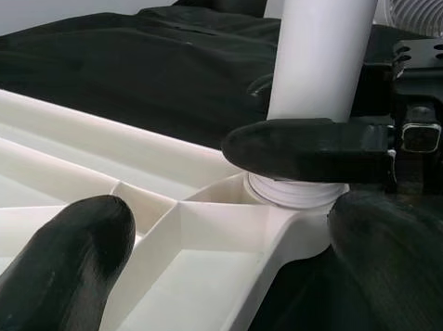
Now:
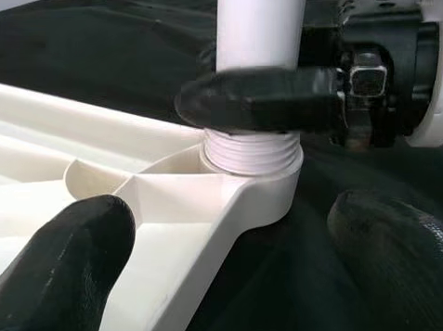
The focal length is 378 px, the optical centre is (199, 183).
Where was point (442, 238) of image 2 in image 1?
on the gripper
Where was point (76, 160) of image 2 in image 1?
[120, 183]
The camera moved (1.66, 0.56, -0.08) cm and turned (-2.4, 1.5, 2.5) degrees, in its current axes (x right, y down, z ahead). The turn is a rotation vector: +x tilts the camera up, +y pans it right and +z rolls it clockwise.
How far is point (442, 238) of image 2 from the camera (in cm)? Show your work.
Match in image 1: it moves with the camera, so can't triangulate
Estimated depth ≈ 6.9 cm
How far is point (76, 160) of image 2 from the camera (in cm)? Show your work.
Match in image 1: (120, 183)
Lens distortion: small
Without the rotation = (120, 183) rotated by (2.4, -1.5, -2.5) degrees = (109, 171)
Parallax in x = 109 − 76 = 33 px
Pixels from centre = 109 − 199 = -90 px
Depth = (focal length × move right − pixels from centre × move ahead) ÷ parallax = (378 × 1.66 − (-90) × (-0.08)) ÷ 33 = (627.48 − 7.2) ÷ 33 = 620.28 ÷ 33 = 18.8 cm
